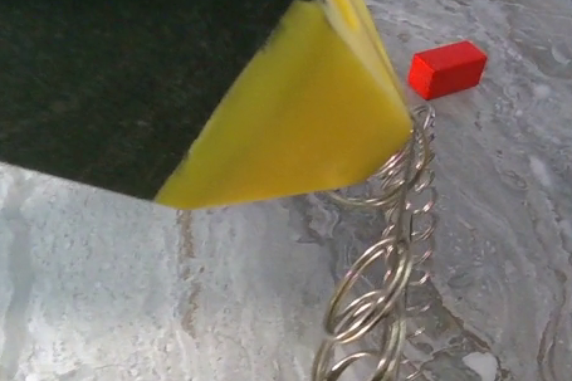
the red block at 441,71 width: 40 millimeters
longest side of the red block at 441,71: 68 millimeters
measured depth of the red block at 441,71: 405 millimeters
